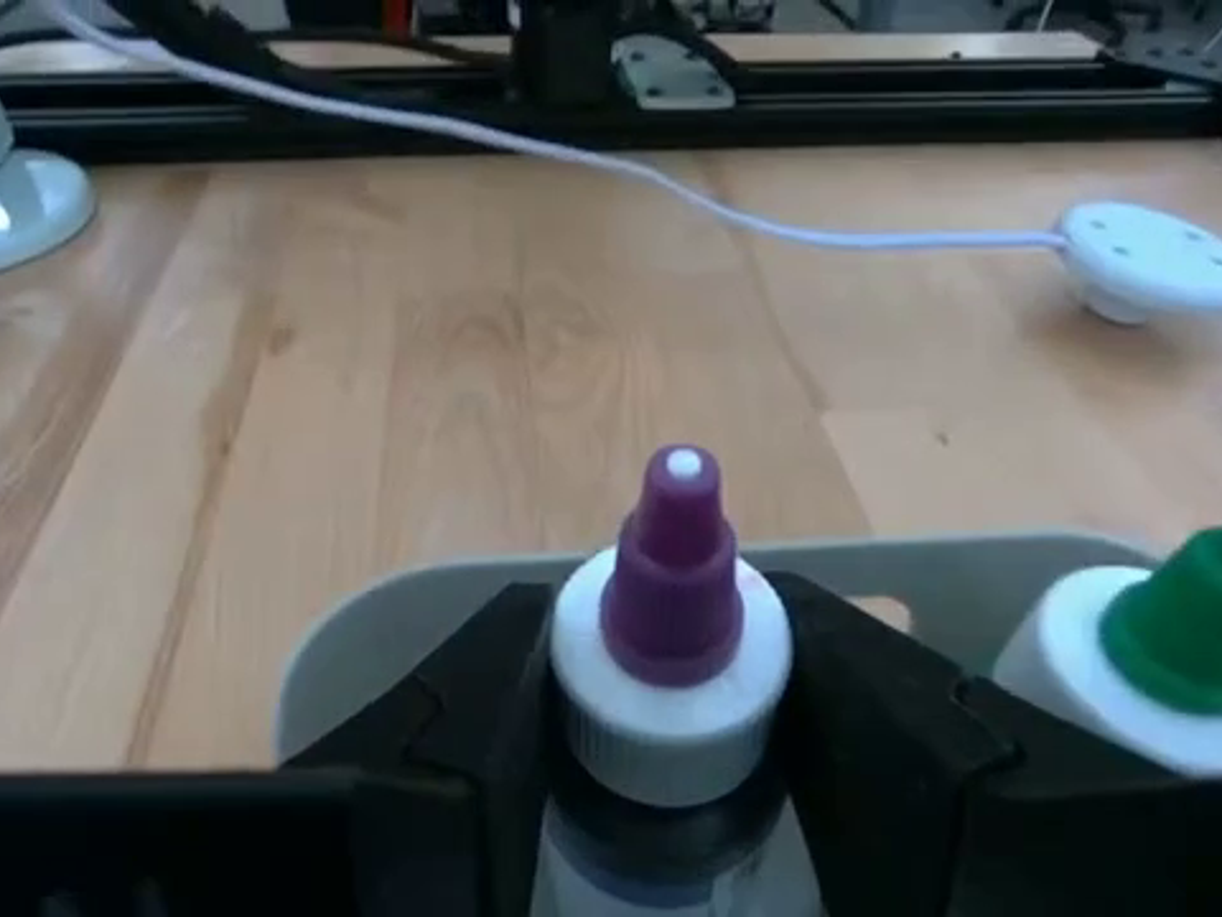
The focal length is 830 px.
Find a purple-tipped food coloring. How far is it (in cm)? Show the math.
Pixel: (670, 620)
Edge pixels: (555, 678), (784, 683)
Span in pixels = √((784 − 555)² + (683 − 678)²) = 229 px
Actual span ≈ 2.3 cm
Distance = focal length × actual span ÷ span in pixels = 830 × 2.3 ÷ 229 = 8.3 cm
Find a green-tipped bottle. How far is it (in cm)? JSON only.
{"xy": [1218, 640], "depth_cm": 8.0}
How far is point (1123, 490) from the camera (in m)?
0.251
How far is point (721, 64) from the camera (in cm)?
41.2
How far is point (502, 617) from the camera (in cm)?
8.9
